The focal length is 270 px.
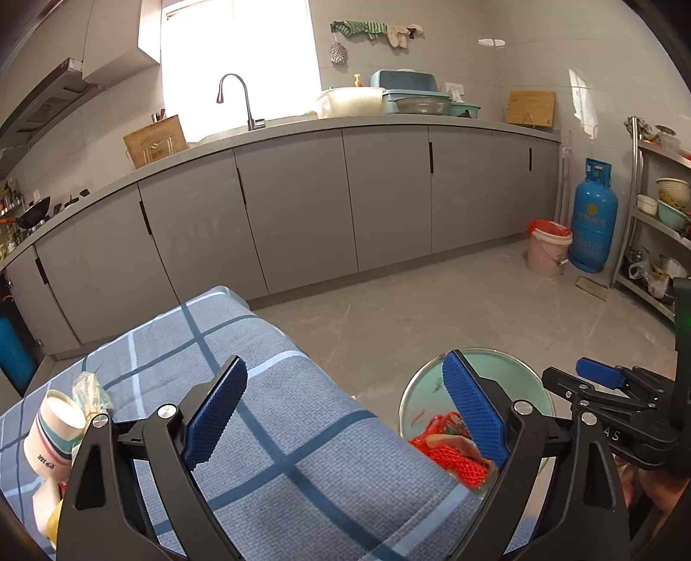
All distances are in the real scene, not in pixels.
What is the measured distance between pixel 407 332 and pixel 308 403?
0.836m

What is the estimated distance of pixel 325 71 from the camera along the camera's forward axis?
1.226 metres

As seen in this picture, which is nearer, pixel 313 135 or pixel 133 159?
pixel 313 135

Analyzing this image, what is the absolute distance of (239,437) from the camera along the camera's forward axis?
0.613 ft

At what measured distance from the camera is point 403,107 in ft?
3.392

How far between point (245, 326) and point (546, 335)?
42.60 inches

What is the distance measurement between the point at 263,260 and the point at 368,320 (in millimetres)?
512

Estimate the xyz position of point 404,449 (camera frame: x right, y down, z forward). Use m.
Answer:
(0.047, 0.126, 0.170)

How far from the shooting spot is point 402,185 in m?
1.119

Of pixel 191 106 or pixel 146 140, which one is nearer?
pixel 146 140

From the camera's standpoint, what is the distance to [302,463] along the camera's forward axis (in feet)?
0.540

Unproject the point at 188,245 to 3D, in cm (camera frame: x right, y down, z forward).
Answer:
(-63.5, -15.7, 97.1)

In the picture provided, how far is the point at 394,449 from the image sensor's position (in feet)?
0.552

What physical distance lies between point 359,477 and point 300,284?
1092mm

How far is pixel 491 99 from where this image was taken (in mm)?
1532

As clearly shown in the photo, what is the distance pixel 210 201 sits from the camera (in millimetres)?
923

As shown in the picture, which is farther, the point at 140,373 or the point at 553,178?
the point at 553,178

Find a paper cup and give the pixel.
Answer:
(52, 436)
